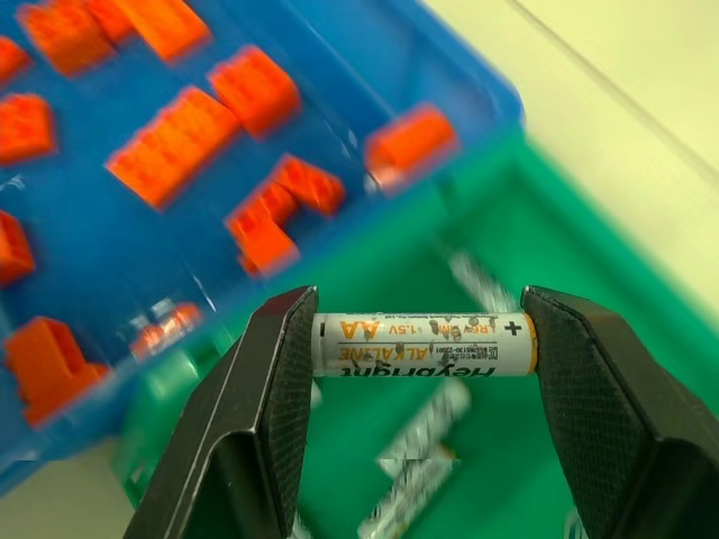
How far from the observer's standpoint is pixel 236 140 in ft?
0.751

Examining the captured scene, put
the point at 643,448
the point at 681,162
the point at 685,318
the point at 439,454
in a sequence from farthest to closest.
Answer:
1. the point at 681,162
2. the point at 439,454
3. the point at 685,318
4. the point at 643,448

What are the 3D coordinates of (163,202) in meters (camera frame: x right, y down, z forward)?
(-0.094, -0.033, 0.218)

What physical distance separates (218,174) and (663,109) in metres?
0.234

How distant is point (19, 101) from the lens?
238mm

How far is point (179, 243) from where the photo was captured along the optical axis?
21.3 cm

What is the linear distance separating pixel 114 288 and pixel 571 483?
0.666ft

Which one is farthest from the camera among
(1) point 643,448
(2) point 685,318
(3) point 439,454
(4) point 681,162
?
(4) point 681,162

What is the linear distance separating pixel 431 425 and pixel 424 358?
95 millimetres

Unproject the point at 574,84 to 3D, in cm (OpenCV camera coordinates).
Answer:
(11.8, -9.9, 23.6)

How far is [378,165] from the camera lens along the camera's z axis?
0.204 metres

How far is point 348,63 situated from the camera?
0.771 feet

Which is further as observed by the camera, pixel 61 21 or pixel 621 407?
pixel 61 21

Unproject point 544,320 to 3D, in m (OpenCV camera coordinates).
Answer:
(0.038, 0.010, 0.089)

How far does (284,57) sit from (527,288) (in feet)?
0.669

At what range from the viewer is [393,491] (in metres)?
0.169

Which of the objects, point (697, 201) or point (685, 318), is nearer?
point (685, 318)

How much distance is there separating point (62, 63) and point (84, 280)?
13.0 cm

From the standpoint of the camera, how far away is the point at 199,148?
0.222 metres

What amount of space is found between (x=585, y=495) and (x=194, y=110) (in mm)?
230

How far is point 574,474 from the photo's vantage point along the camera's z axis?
2.91 inches

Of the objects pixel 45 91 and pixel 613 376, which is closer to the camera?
pixel 613 376

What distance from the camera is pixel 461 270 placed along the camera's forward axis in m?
0.195
